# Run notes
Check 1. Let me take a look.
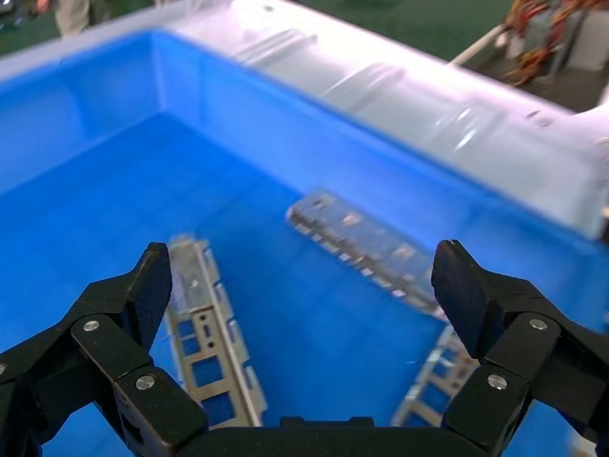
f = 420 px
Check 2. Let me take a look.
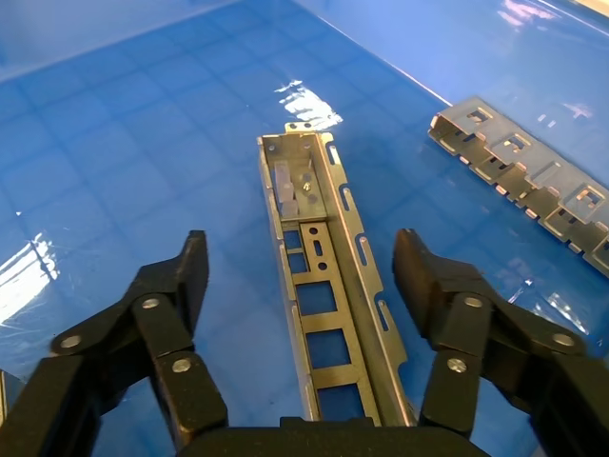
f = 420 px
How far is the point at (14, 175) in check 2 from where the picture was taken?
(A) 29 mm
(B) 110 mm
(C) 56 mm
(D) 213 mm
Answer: (D)
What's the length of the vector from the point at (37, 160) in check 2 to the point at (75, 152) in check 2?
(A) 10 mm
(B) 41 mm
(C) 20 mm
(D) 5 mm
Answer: (C)
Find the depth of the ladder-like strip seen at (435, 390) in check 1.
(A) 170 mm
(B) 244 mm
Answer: (B)
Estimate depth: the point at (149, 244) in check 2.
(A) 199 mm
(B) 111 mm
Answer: (A)
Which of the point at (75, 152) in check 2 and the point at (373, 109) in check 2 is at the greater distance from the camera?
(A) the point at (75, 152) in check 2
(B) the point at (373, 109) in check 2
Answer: (B)
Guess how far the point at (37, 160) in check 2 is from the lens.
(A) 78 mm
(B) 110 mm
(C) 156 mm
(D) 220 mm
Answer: (D)
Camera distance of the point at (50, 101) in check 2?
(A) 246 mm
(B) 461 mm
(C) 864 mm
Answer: (A)
